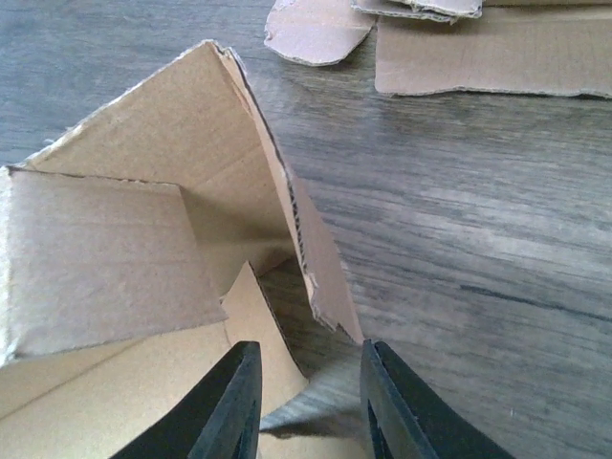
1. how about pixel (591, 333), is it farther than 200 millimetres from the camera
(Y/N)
N
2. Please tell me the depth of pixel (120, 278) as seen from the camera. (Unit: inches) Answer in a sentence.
The camera is separated from pixel (120, 278) by 3.2 inches.
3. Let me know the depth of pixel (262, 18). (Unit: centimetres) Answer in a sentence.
From where the picture was taken, pixel (262, 18) is about 21.8 centimetres away.
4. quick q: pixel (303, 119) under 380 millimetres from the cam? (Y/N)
Y
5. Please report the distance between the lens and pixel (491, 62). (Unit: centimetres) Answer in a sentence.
Relative to the camera, pixel (491, 62) sits at a depth of 15.4 centimetres.
